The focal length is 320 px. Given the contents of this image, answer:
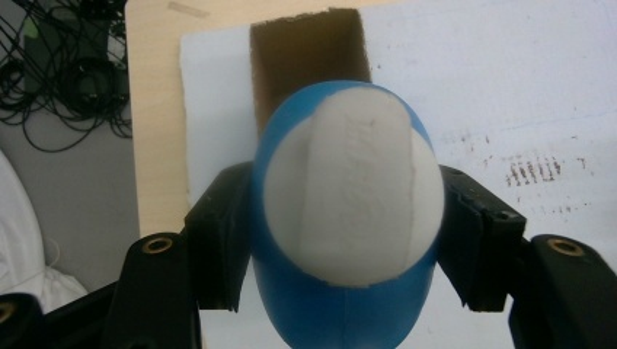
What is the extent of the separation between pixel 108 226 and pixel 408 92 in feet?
3.639

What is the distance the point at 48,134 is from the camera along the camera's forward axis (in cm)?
114.9

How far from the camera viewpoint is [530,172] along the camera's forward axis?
0.409 meters

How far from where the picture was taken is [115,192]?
3.645ft

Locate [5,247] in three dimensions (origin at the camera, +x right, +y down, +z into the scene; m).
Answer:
(-1.014, 0.244, 1.048)

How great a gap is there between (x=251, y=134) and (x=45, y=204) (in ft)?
3.640

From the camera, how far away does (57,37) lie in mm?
1134

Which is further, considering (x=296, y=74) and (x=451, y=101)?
(x=451, y=101)

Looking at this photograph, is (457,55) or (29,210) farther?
(29,210)

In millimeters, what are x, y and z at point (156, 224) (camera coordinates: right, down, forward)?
(-212, 70, 439)

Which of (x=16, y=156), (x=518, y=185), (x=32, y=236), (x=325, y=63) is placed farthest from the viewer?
(x=16, y=156)

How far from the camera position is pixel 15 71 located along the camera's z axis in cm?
116.9

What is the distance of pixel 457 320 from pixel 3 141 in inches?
61.41

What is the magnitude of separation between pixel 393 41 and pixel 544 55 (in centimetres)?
20.6

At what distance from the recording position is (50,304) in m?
1.014

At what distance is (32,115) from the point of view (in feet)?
3.809

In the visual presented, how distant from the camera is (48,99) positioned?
114.6 cm
